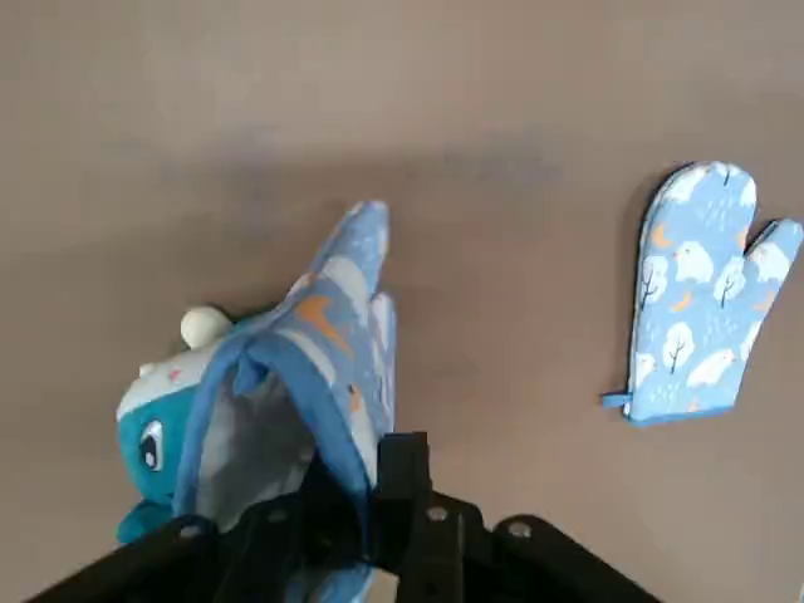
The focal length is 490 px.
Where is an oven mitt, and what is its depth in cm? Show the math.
Pixel: (707, 289)
Endpoints: (643, 423), (746, 173)
Span in pixels = √((746 - 643)² + (423 - 173)²) = 270 px
True span ≈ 25.6 cm
Depth = focal length · true span / span in pixels = 490 · 25.6 / 270 = 46.5 cm
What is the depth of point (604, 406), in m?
0.51
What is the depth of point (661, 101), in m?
0.40
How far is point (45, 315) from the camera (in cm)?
37.2
